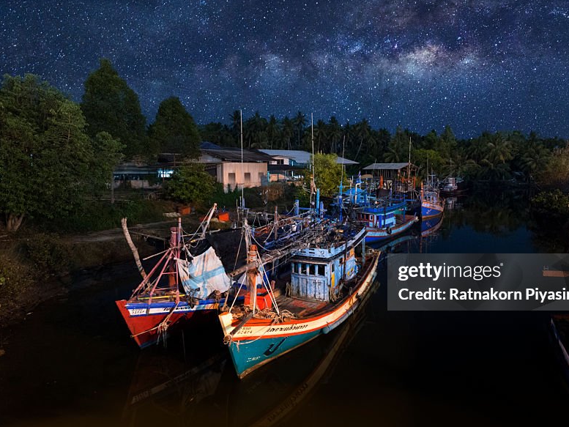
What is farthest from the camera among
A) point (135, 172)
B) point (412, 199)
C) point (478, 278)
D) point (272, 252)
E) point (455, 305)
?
point (412, 199)

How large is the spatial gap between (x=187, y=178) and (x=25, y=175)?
633 inches

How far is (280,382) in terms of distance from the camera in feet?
51.3

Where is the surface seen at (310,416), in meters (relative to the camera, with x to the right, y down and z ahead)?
(0.96, 7.26, 13.69)

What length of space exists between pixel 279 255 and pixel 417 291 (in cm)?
1341

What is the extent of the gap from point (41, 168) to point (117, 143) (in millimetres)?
10260

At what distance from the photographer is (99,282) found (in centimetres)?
2723

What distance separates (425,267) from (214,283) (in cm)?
2024

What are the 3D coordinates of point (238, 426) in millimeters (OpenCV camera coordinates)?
(-1553, 7377, 13464)

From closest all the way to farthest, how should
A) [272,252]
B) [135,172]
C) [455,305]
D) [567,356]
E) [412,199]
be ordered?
1. [567,356]
2. [272,252]
3. [455,305]
4. [135,172]
5. [412,199]

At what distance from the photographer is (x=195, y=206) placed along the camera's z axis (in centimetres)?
4412

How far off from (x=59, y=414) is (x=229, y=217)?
99.3 ft

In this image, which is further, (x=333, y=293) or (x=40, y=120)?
(x=40, y=120)

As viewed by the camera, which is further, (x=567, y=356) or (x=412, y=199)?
(x=412, y=199)

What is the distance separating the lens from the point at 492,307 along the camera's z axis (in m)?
21.9

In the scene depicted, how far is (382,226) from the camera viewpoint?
1707 inches

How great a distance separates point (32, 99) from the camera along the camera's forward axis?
1201 inches

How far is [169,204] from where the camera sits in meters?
43.0

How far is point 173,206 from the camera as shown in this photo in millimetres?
42980

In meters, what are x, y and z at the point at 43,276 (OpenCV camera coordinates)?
(-15.91, 4.15, 26.49)

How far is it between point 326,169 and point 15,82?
36.0 meters

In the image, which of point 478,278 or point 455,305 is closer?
point 455,305

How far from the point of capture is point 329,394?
582 inches
